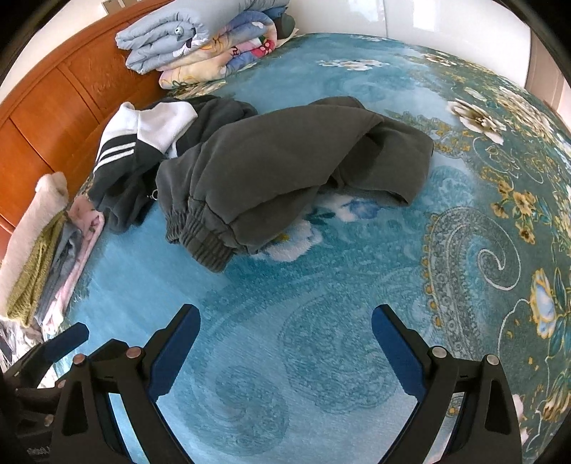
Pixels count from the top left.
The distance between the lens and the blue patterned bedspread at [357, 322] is 18.3 centimetres.
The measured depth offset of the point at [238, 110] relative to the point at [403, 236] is 14.7 centimetres.
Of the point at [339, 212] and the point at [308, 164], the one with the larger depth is the point at [339, 212].
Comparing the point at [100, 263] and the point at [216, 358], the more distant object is the point at [100, 263].
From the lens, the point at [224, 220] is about 17.8 centimetres away.
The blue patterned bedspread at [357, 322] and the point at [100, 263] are 43.9 centimetres apart.
